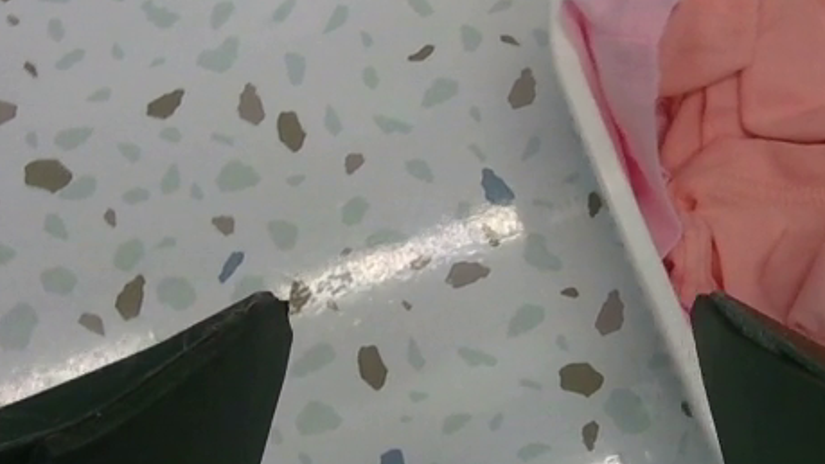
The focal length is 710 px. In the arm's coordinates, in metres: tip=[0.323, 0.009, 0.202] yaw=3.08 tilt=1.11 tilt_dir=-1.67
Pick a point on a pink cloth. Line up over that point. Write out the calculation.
Pink cloth: at (617, 17)
Going straight down, the gripper lands at: (458, 356)
Gap right in the image ≈ 0.048 m
Gap up in the image ≈ 0.109 m
Image right, in the arm's axes = (cos(yaw), sin(yaw)) = (cos(3.08), sin(3.08)) = (-0.998, 0.062)
Image up, in the arm's axes = (-sin(yaw), cos(yaw)) = (-0.062, -0.998)
Move = gap right × image right + gap up × image up = 0.048 × (-0.998, 0.062) + 0.109 × (-0.062, -0.998) = (-0.055, -0.106) m
Target = tip + move = (0.323, 0.009) + (-0.055, -0.106) = (0.268, -0.097) m
Distance to move = √((-0.055)² + (-0.106)²) = 0.119 m
Lined up to begin with (within 0.02 m)? 0.119 ≥ 0.02, so no
